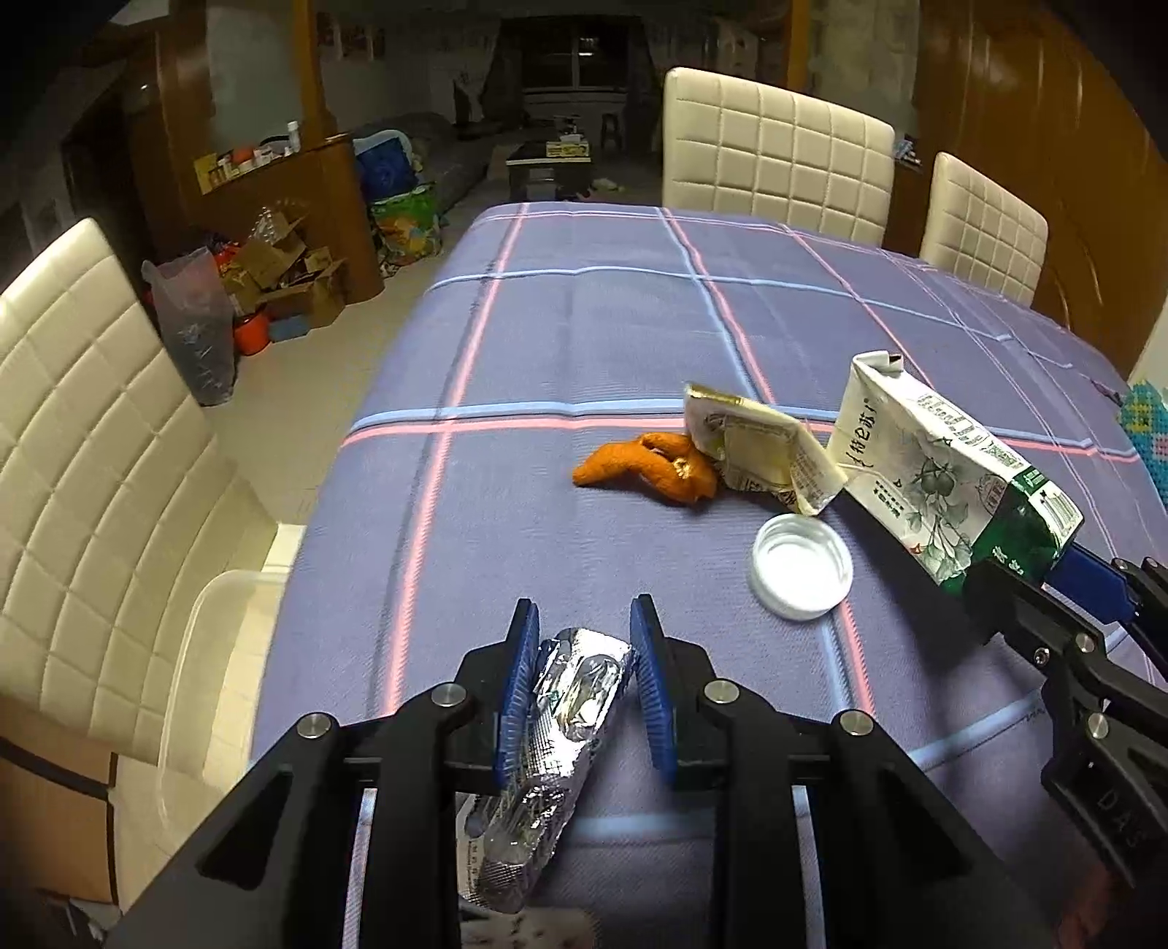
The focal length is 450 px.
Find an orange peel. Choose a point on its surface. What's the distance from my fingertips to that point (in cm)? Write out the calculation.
Where the fingertips would meet: pixel (583, 612), depth ≈ 13.1 cm
Orange peel: pixel (650, 475), depth ≈ 17.0 cm
Ahead = object depth - fingertip depth = 17.0 - 13.1 = 3.9 cm
Right of the fingertips ≈ 2.6 cm
Down from the fingertips ≈ -4.2 cm
Straight-line distance = √(ahead² + right² + down²) = √(3.9² + 2.6² + (-4.2)²) = 6.3 cm
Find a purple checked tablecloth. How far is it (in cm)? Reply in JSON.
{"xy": [585, 329], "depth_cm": 25.7}
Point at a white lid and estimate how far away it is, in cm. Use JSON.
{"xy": [804, 566], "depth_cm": 15.5}
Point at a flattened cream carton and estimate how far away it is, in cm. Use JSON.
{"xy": [760, 446], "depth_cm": 15.7}
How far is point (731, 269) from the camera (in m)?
0.327
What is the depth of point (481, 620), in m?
0.146
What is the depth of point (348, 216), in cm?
157.9
